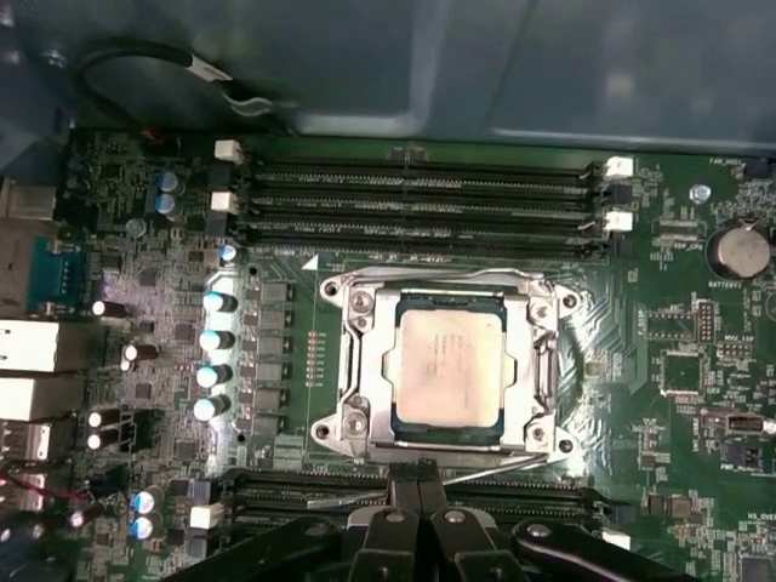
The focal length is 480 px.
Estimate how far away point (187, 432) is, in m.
0.188
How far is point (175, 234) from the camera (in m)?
0.193
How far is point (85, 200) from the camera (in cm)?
19.1
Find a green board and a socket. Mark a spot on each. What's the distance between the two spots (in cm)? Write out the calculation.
Green board: pixel (679, 352), depth ≈ 18.7 cm
Socket: pixel (353, 365), depth ≈ 18.4 cm
Offset in the image plane ≈ 12.8 cm
Depth offset = 18.7 - 18.4 = 0.3 cm
Total distance = √(offset in the image plane² + depth offset²) = √(12.8² + 0.3²) = 12.8 cm
